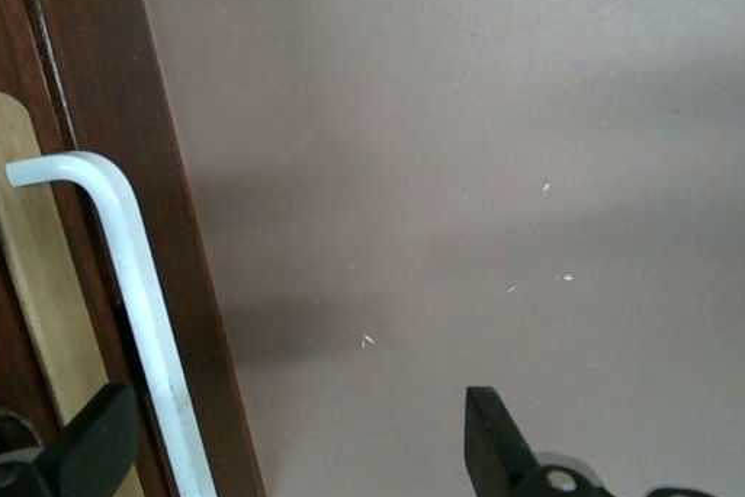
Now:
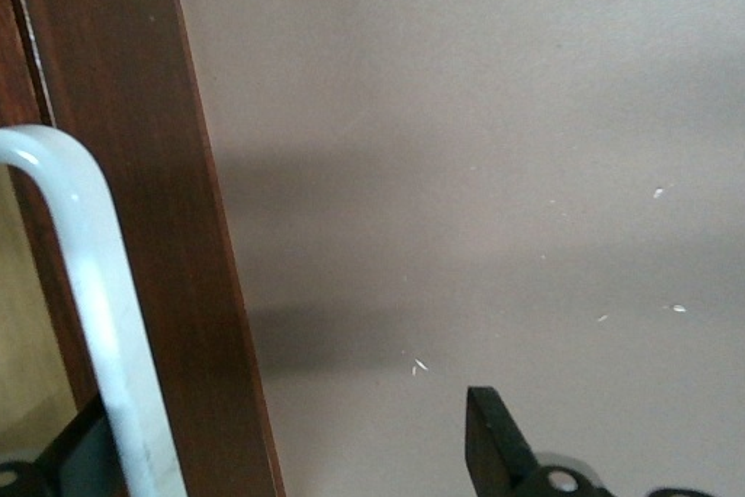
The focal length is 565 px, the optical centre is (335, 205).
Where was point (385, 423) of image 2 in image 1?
[341, 392]
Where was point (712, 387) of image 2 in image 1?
[597, 338]
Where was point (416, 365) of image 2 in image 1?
[364, 339]
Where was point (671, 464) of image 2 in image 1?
[572, 404]
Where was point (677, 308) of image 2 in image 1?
[567, 277]
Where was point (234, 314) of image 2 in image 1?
[209, 306]
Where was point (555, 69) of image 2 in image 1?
[463, 92]
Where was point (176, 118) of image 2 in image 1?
[156, 141]
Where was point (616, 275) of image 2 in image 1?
[520, 254]
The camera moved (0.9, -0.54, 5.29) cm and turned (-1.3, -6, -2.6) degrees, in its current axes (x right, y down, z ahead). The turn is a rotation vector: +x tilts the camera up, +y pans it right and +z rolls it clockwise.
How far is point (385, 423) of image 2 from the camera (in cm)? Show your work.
Same point in image 1: (341, 392)
Lens distortion: small
Corrected for the turn = (341, 392) rotated by (1.3, 6, 2.6) degrees = (392, 380)
Shift in y = 380 - 423 = -43 px
Pixels from centre = 380 - 205 = 175 px
Depth = (focal length * move down - pixels from centre * move ahead) / shift = (565 * (-0.54) - 175 * 5.29) / (-43) = (-305.1 - 925.75) / (-43) = -1230.85 / (-43) = 28.6 cm
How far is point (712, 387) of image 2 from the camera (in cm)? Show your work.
Same point in image 1: (597, 338)
Lens distortion: small
Corrected for the turn = (597, 338) rotated by (1.3, 6, 2.6) degrees = (665, 345)
Shift in x = 665 - 712 = -47 px
Pixels from centre = 665 - 335 = 330 px
Depth = (focal length * move right - pixels from centre * move ahead) / shift = (565 * 0.9 - 330 * 5.29) / (-47) = (508.5 - 1745.7) / (-47) = -1237.2 / (-47) = 26.3 cm
